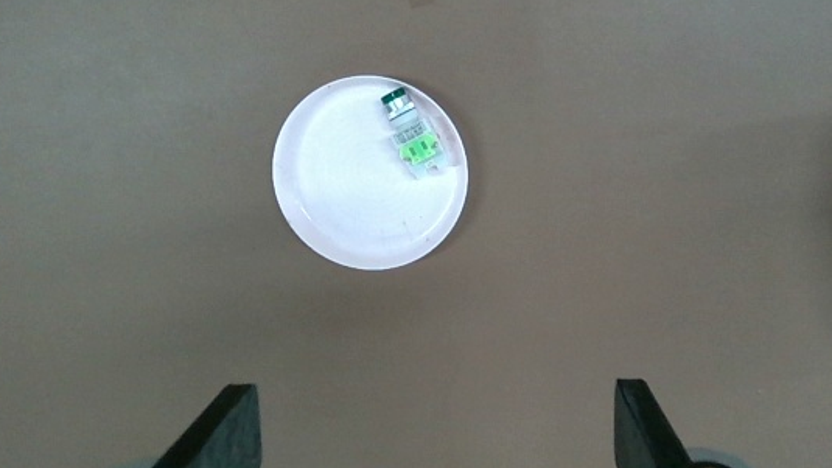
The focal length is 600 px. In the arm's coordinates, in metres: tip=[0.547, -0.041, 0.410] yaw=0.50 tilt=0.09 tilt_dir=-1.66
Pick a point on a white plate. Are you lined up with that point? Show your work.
White plate: at (352, 199)
Going straight down, the gripper lands at: (490, 161)
Error right in the image ≈ -0.135 m
Error up in the image ≈ -0.036 m
Image right, in the arm's axes = (cos(yaw), sin(yaw)) = (cos(0.50), sin(0.50)) = (0.878, 0.479)
Image up, in the arm's axes = (-sin(yaw), cos(yaw)) = (-0.479, 0.878)
Move = error right × image right + error up × image up = -0.135 × (0.878, 0.479) + (-0.036) × (-0.479, 0.878) = (-0.101, -0.096) m
New position = tip + move = (0.547, -0.041) + (-0.101, -0.096) = (0.446, -0.137) m
Distance to move = √((-0.101)² + (-0.096)²) = 0.139 m
Lined up (within 0.02 m)? 0.139 ≥ 0.02, so no
